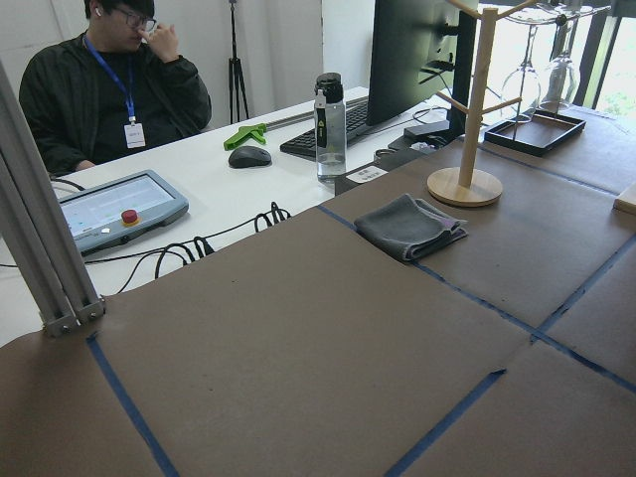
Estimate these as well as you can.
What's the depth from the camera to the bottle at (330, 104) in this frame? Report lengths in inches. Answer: 38.3 inches or so.
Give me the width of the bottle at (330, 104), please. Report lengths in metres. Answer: Roughly 0.065 metres.
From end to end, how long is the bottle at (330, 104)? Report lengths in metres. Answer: Around 0.237 metres, longest side.
